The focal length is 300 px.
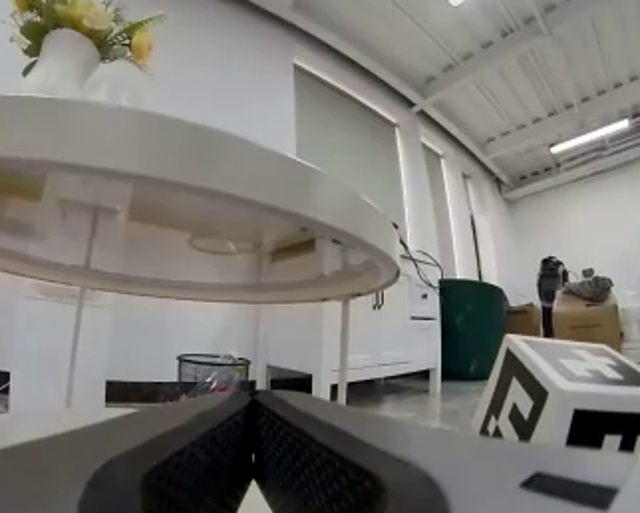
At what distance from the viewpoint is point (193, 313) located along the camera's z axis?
1.31 metres

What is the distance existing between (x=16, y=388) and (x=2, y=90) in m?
1.37

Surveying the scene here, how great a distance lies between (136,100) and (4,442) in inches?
52.72

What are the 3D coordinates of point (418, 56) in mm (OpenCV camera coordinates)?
(1098, -2021, 2771)

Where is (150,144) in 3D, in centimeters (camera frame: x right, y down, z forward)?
(-5.6, -3.8, 8.6)

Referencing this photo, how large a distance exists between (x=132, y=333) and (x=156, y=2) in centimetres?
212.1

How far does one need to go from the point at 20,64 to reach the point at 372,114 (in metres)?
2.96

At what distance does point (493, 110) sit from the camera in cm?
356.7

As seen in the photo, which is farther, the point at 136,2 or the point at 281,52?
the point at 281,52

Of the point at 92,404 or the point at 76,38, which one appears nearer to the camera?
the point at 76,38

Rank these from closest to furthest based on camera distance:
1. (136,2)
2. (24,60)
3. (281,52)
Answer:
(24,60) → (136,2) → (281,52)

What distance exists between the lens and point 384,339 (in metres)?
1.45

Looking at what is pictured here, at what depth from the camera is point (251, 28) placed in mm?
1947

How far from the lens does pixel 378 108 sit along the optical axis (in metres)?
2.98

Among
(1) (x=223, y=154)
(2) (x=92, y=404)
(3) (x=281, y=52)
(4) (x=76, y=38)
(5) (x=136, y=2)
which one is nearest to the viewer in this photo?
(1) (x=223, y=154)

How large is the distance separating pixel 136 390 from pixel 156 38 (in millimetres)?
1995

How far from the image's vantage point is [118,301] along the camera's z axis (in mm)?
1088

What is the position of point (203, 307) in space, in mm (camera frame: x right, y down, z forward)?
(-548, 251, 1353)

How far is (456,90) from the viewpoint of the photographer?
9.834ft

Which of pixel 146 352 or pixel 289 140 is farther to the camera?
pixel 289 140

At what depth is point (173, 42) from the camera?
1474 mm

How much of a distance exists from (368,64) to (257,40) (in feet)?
3.81

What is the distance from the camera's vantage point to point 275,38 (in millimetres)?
2098
